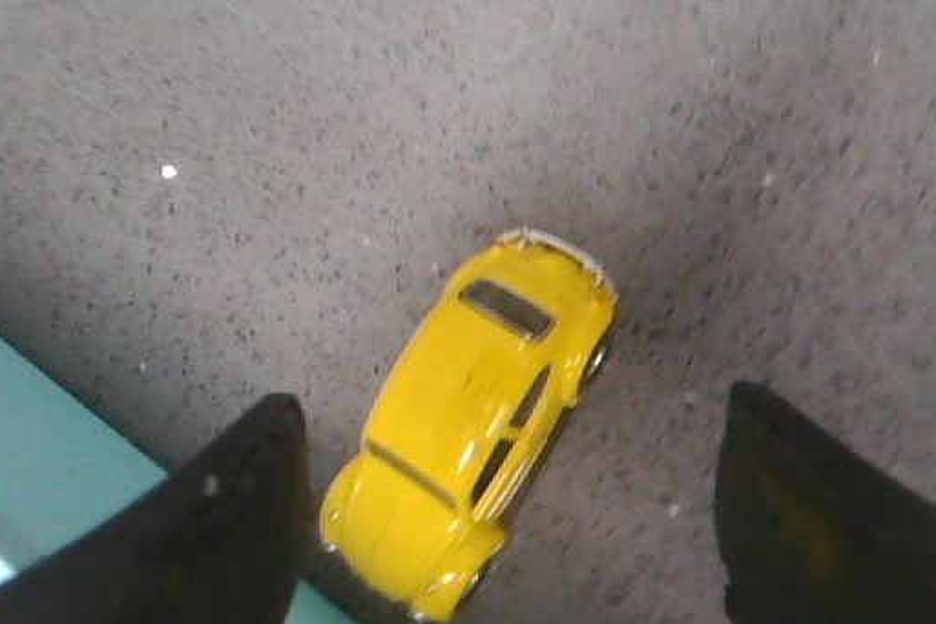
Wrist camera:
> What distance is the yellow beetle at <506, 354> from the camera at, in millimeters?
approximately 229 mm
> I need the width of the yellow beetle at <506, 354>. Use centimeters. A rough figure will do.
approximately 5 cm
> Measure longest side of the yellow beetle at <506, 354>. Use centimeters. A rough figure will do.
approximately 11 cm
